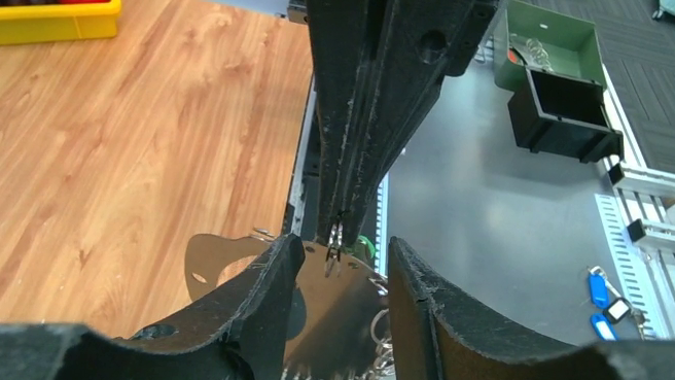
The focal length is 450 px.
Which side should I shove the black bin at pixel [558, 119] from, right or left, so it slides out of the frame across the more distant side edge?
right
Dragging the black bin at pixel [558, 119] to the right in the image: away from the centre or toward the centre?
away from the centre
